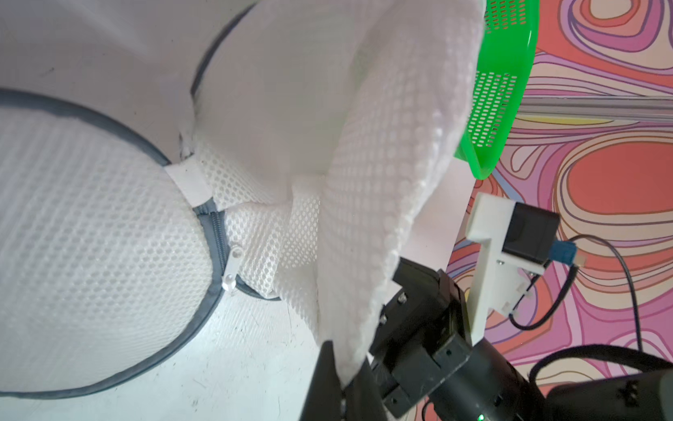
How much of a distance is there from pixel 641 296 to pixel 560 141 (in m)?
0.344

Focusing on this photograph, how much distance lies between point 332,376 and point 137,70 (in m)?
0.193

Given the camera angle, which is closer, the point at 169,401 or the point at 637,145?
the point at 169,401

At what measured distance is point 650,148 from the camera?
547 mm

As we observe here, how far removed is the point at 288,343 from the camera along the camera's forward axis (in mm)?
330

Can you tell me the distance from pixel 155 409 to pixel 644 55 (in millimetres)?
852

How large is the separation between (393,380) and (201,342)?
17.4 centimetres

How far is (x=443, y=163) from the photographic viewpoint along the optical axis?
2.59 inches

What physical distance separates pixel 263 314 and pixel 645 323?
27.45 inches

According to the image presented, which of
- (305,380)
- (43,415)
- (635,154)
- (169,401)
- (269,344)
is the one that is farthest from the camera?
(635,154)

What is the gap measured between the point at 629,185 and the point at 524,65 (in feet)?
1.213

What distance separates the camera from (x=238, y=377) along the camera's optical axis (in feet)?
0.945

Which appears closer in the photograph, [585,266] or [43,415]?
[43,415]

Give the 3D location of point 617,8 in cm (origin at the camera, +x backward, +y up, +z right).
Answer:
(-41.8, 30.4, 45.2)

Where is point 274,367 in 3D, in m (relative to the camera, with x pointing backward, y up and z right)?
(-0.323, -0.171, -0.072)

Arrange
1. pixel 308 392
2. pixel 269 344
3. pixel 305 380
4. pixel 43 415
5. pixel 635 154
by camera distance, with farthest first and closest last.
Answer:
pixel 635 154
pixel 305 380
pixel 269 344
pixel 43 415
pixel 308 392

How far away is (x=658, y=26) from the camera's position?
0.420 meters

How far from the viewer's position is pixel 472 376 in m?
0.175

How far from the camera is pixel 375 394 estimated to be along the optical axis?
0.232 ft

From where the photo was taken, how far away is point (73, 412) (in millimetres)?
189

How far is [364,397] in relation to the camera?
6.9 cm

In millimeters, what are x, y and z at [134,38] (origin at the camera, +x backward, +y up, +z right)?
(-162, 96, -119)

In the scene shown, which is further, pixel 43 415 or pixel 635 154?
pixel 635 154
